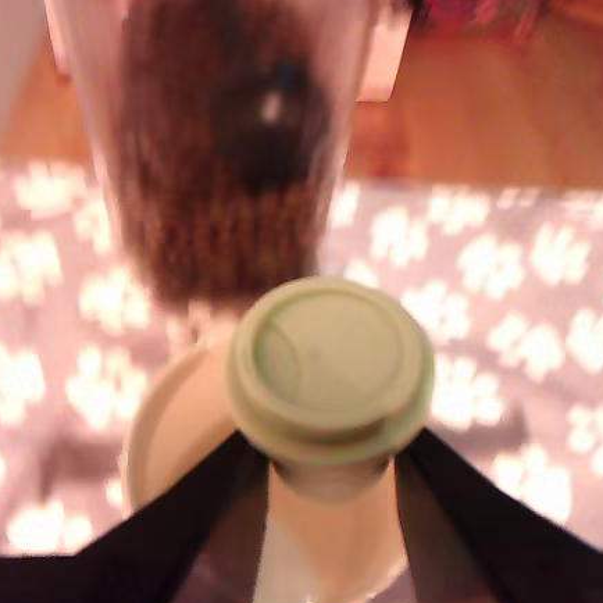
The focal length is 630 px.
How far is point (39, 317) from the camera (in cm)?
27.0
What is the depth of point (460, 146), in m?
0.375
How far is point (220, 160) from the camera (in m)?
0.220
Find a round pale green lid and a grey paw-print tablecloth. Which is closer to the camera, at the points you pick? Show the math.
Round pale green lid: at (331, 366), depth ≈ 10.0 cm
Grey paw-print tablecloth: at (578, 331), depth ≈ 29.6 cm
Depths: 10.0 < 29.6
Answer: round pale green lid
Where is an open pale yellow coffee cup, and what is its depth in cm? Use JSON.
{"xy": [170, 434], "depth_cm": 18.6}
